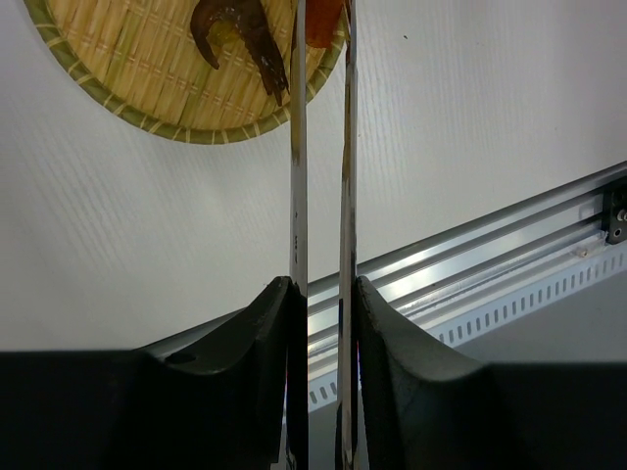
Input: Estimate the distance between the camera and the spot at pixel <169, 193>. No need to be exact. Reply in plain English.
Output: The camera is 268 mm from the spot at pixel <169, 193>.
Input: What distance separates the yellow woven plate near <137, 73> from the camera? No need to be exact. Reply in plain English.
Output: It's 224 mm away.
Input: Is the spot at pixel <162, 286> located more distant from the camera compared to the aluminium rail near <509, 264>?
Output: No.
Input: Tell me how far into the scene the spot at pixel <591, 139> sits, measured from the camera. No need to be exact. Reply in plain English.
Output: Somewhere near 353 mm.
